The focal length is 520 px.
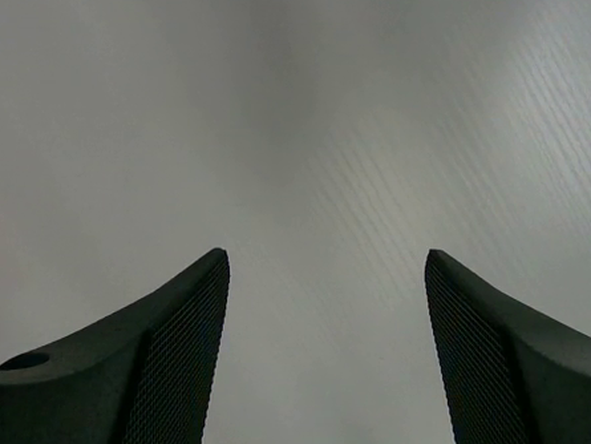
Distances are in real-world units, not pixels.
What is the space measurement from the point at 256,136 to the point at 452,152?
92mm

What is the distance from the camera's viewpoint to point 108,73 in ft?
0.857

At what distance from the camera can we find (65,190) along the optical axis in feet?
1.001

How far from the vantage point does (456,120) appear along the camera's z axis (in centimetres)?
21.8

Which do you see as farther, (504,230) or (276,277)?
(276,277)

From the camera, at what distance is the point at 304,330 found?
30.0 centimetres

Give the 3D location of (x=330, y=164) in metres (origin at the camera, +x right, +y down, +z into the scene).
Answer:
(0.017, -0.028, 0.246)

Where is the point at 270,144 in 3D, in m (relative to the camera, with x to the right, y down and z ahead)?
(-0.012, -0.038, 0.251)

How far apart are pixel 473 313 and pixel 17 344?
1.234ft

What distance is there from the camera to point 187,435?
4.18 inches

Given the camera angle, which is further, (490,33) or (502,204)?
(502,204)

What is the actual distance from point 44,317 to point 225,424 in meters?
0.140

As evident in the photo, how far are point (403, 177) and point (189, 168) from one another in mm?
110

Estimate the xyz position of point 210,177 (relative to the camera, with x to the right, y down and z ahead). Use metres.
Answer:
(-0.043, -0.023, 0.271)

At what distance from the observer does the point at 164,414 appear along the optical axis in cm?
9.1

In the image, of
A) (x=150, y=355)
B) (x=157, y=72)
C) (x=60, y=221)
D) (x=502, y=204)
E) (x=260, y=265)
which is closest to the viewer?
(x=150, y=355)

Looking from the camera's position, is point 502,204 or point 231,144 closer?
point 502,204

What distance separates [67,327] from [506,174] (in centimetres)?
29.6

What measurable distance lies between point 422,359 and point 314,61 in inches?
6.62

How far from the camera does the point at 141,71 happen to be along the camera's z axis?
0.254 m

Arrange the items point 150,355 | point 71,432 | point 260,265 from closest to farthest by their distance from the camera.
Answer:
1. point 71,432
2. point 150,355
3. point 260,265

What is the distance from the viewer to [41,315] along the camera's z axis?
364 millimetres

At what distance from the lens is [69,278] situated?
33.9 cm
